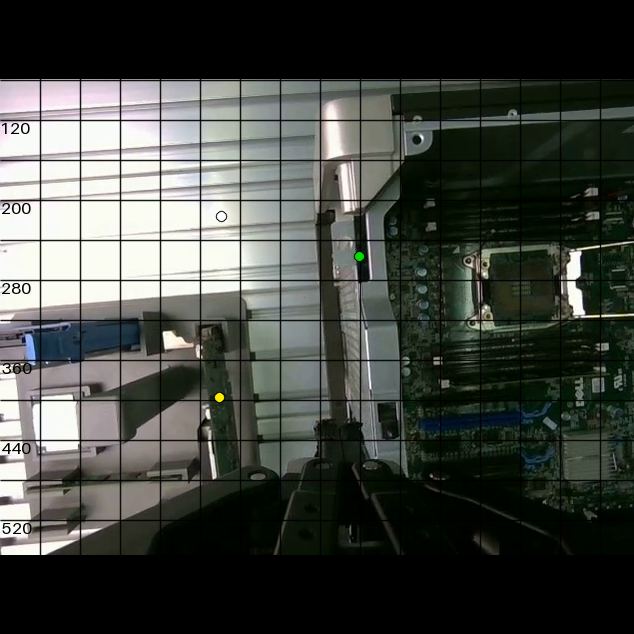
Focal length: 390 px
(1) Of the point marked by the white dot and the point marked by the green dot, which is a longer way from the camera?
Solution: Probably the point marked by the white dot.
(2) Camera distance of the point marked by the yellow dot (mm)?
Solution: I'd say 305mm.
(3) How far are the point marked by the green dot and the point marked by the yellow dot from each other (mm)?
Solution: The distance is about 163mm.
